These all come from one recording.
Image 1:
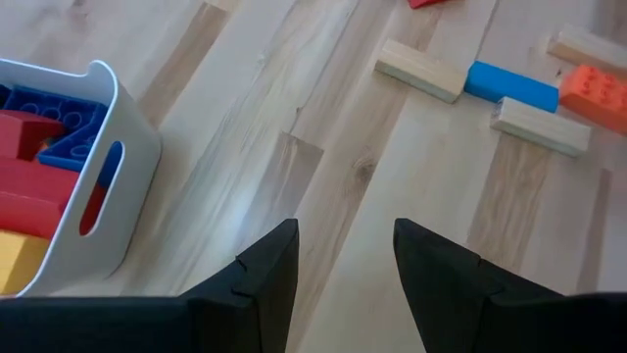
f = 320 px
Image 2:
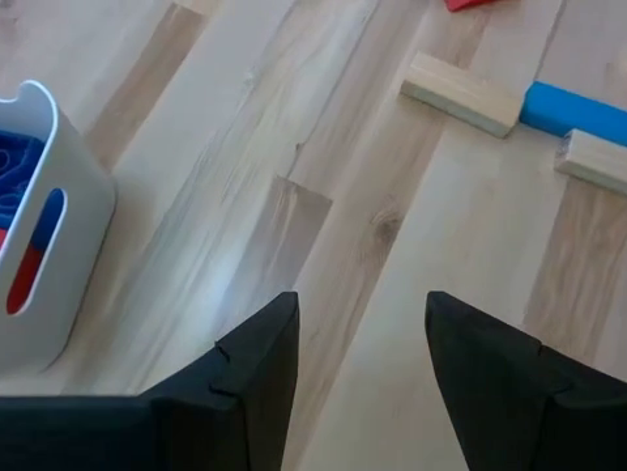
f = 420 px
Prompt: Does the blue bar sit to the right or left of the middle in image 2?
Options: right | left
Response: right

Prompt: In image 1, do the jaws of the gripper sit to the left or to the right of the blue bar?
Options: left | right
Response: left

